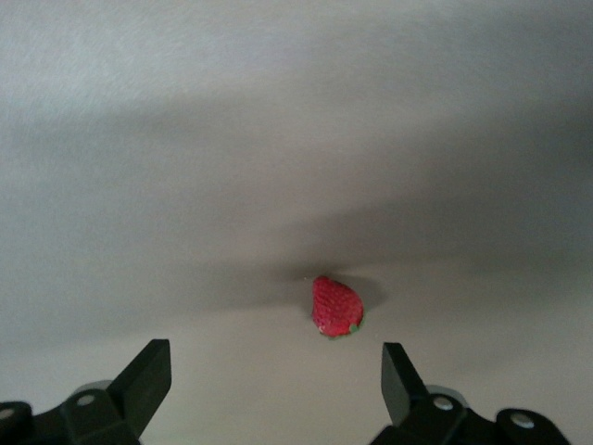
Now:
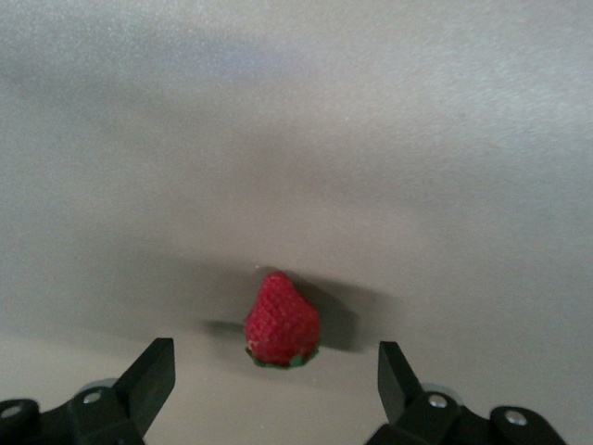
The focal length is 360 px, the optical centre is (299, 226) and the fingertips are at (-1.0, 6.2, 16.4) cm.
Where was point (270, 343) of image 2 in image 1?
[332, 324]
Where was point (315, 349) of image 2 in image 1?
[363, 316]
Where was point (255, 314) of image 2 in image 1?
[316, 310]
